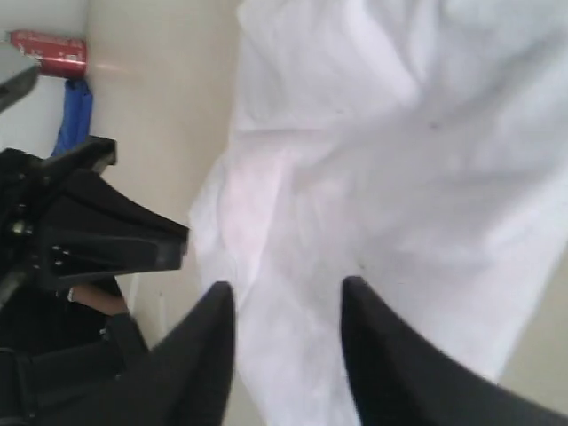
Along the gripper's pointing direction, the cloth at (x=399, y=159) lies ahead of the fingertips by 0.109 meters.
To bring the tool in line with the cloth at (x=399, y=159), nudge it right.
